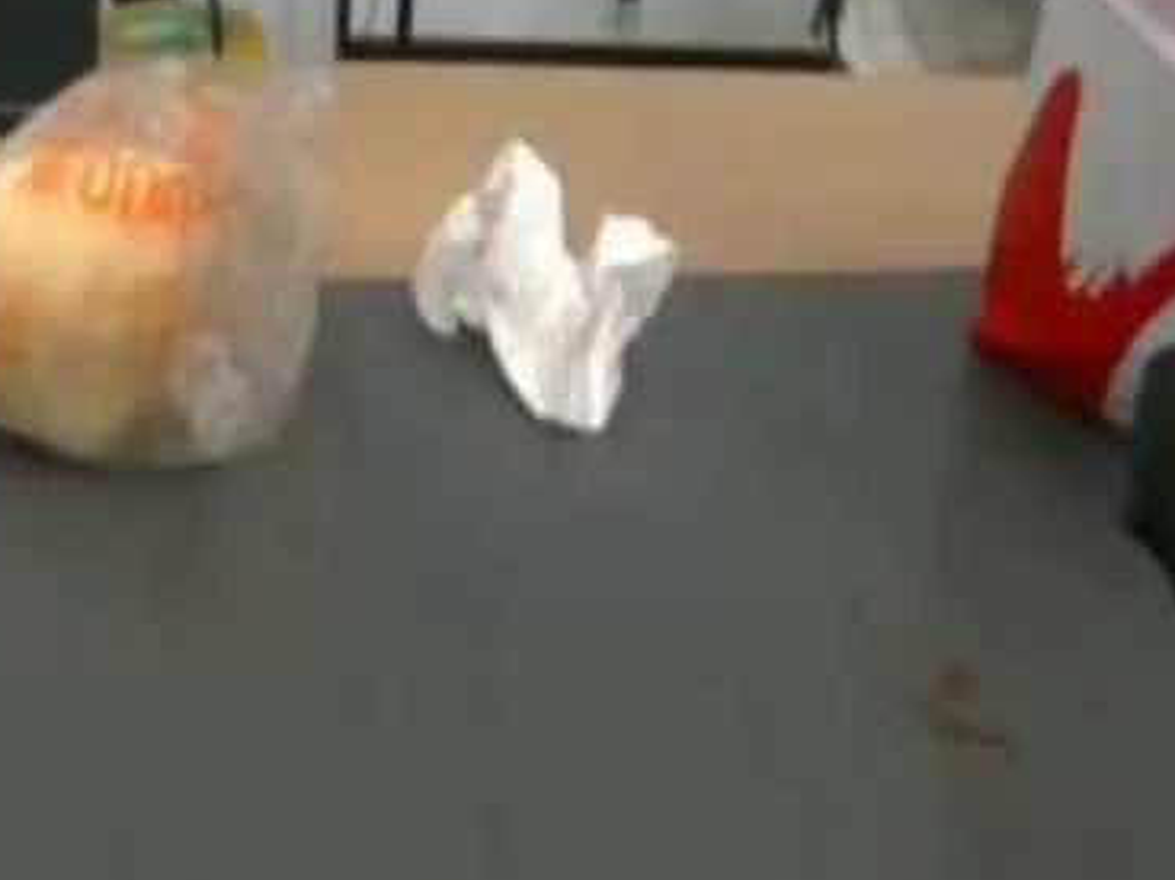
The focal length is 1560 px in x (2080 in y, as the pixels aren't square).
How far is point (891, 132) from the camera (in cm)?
79.4
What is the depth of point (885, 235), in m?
0.65
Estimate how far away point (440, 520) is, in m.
0.41
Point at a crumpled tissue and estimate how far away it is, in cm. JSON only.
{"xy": [549, 280], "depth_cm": 47.7}
